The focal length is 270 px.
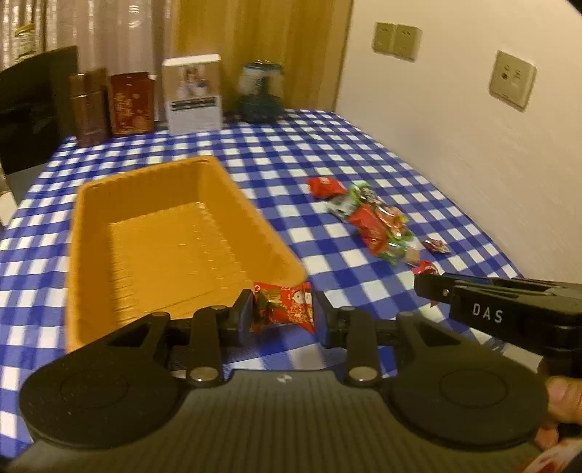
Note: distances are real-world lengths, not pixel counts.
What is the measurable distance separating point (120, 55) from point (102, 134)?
102.0cm

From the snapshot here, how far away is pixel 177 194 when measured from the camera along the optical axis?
0.387 meters

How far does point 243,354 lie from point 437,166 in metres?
0.536

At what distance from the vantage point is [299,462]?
0.035 m

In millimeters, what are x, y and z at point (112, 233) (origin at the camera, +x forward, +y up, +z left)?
(333, -5, 243)

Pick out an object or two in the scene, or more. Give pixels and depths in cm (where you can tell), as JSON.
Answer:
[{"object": "white box", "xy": [193, 94], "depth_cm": 55.4}, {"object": "dark glass jar", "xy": [262, 90]}, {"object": "orange tray", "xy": [90, 233], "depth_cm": 27.4}]

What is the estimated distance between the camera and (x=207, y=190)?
0.392 m

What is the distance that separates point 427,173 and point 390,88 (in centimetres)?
24.7

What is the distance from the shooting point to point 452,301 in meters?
0.126

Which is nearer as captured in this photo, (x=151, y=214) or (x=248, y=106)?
(x=151, y=214)

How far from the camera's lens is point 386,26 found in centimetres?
52.7

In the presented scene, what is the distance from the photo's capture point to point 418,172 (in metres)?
0.568

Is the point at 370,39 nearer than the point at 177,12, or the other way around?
the point at 177,12

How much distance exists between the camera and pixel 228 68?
25.89 inches

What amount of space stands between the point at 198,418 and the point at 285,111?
0.852 metres

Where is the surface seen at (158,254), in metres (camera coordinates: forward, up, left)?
(0.318, -0.031, 0.158)

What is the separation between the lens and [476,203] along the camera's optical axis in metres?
0.434

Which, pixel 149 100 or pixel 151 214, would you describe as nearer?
pixel 151 214
